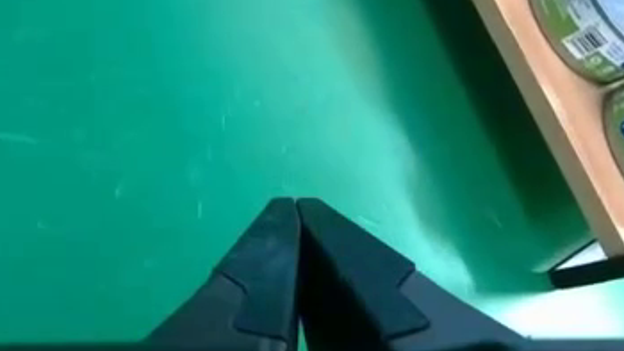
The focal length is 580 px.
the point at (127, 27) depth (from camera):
22.6 centimeters
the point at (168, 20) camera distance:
24.0 centimeters
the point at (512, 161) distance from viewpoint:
35.2 centimeters
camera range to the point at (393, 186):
28.7 centimeters
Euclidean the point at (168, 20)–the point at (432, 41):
17.2 centimeters
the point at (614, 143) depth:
32.6 centimeters
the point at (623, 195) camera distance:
31.9 centimeters
